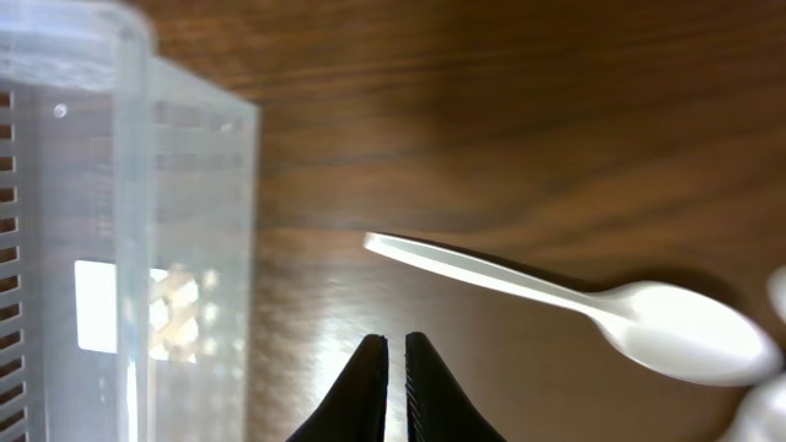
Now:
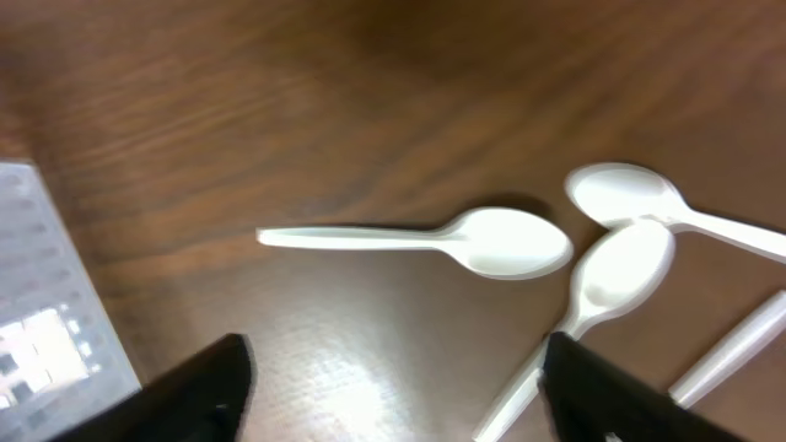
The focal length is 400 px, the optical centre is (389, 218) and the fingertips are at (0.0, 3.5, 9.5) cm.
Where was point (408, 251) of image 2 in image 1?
[549, 306]
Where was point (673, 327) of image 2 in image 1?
out of view
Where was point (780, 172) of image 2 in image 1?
out of view
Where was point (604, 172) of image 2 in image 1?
out of view
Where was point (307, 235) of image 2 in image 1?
[424, 254]
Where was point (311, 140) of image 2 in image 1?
[468, 138]
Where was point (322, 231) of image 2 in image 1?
[445, 254]
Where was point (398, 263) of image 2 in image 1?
[533, 315]
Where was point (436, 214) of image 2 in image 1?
[597, 272]
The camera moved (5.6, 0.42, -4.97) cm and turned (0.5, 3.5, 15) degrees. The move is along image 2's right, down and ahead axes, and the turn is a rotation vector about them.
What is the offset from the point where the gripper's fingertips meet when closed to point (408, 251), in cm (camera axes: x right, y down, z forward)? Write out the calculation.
Match in image 1: (549, 306)
Lens distortion: small
With the camera's turn undone = (549, 306) rotated by (-0.5, -3.5, -15) degrees = (539, 267)
Parallax in x = 539 − 408 = 131 px
Pixels from centre = 539 − 389 = 150 px
Depth = (focal length × move right − pixels from centre × move ahead) ÷ parallax = (400 × 5.6 − 150 × (-4.97)) ÷ 131 = (2240 − (-745.5)) ÷ 131 = 2985.5 ÷ 131 = 22.8 cm
Right of the camera = (x − centre x) × depth ÷ focal length = (408 − 389) × 22.8 ÷ 400 = 1.1 cm
Down from the camera = (y − centre y) × depth ÷ focal length = (251 − 218) × 22.8 ÷ 400 = 1.9 cm
From the fingertips = (right, down, depth) − fingertips = (1.1, 1.9, 22.8) − (0.0, 3.5, 9.5) = (1.1, -1.6, 13.3) cm
If I closed now, would that point be between the fingertips? no
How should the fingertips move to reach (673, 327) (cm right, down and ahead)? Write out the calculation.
Match in image 1: out of view, so can't triangulate
Depth by eye ≈ 23.8 cm
Right of the camera ≈ 17.1 cm
Down from the camera ≈ 6.5 cm
From the fingertips = (right, down, depth) − fingertips = (17.1, 6.5, 23.8) − (0.0, 3.5, 9.5) = (17.1, 3.0, 14.3) cm
If I closed now, would that point be between the fingertips? no
